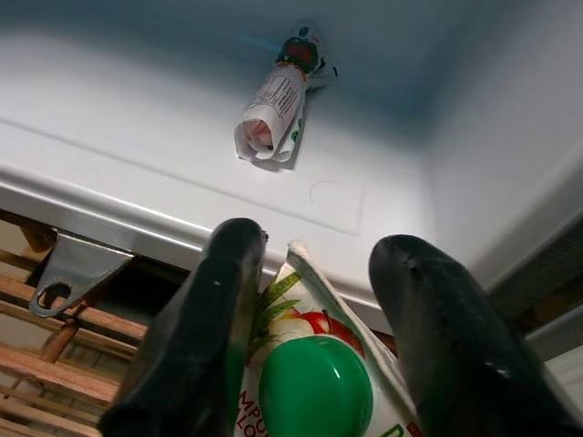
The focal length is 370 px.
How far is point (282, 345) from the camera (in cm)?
9.4
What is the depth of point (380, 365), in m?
0.094
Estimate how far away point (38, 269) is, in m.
0.191
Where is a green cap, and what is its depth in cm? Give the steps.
Pixel: (314, 384)
Opposite edges: (260, 386), (371, 386)
Apparent size = 371 − 260 = 111 px
Physical size ≈ 2.7 cm
Depth = focal length × physical size / apparent size = 370 × 2.7 / 111 = 9.0 cm
